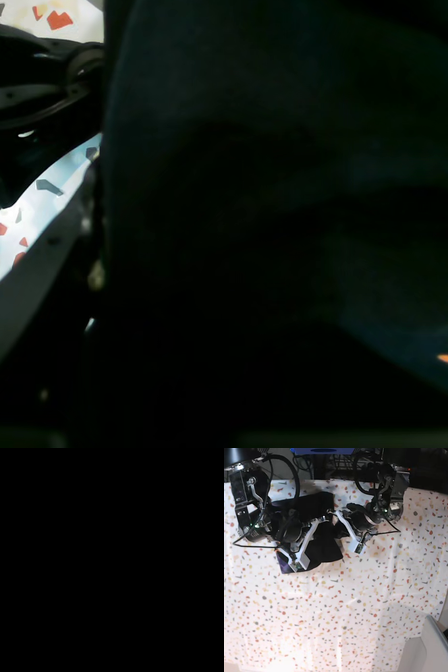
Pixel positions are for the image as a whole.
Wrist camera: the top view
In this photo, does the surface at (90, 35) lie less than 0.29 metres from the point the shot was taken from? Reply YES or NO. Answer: YES
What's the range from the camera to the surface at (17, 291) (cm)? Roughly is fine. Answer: 6 centimetres from the camera.
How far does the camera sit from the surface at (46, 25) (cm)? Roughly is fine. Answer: Estimated at 18 centimetres.
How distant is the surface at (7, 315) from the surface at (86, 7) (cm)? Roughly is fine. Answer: approx 18 centimetres
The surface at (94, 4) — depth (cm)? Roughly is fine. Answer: The camera is 18 centimetres from the surface at (94, 4).
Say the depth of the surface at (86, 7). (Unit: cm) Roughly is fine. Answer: Close to 18 centimetres.
